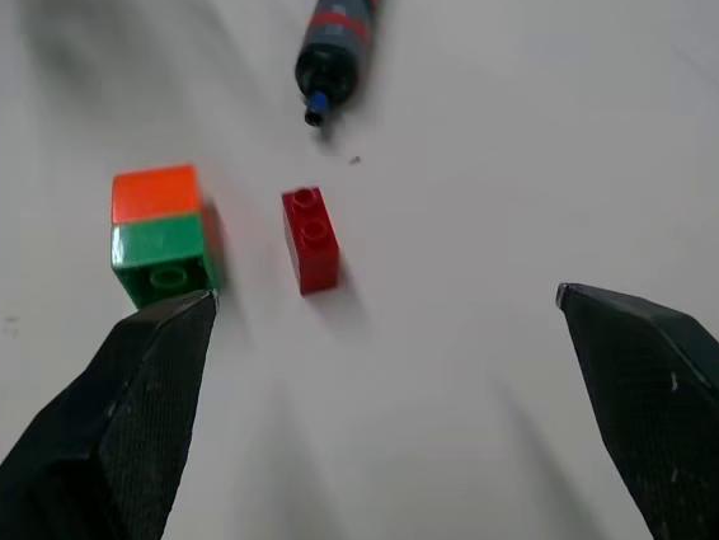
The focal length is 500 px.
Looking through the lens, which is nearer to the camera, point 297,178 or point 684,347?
point 684,347

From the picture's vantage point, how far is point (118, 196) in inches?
7.02

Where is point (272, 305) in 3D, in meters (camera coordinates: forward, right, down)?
(0.197, -0.035, 0.014)

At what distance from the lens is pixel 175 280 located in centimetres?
18.0

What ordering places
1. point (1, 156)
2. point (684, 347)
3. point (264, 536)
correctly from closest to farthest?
point (684, 347) < point (264, 536) < point (1, 156)

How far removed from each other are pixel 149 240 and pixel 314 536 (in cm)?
11.0

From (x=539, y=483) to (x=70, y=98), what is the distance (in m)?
0.269

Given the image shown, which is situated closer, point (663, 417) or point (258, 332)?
point (663, 417)

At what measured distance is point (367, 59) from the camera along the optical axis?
0.279 metres

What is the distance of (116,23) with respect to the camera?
0.911 feet

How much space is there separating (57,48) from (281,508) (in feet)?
0.865

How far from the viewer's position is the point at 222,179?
0.225m

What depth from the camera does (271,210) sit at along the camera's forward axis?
0.219 meters

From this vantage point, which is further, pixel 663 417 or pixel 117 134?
pixel 117 134

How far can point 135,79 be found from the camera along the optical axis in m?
0.255

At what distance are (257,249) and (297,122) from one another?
0.253ft

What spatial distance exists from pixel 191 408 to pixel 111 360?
24 millimetres

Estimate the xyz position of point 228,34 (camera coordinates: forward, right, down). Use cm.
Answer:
(27.9, -7.5, -13.5)

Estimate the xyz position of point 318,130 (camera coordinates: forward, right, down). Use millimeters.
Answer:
(246, -21, -69)

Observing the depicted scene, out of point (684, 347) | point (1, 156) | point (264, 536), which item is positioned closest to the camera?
point (684, 347)

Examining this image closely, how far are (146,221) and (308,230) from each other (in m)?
0.057

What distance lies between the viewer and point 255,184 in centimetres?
22.5

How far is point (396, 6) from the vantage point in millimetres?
305
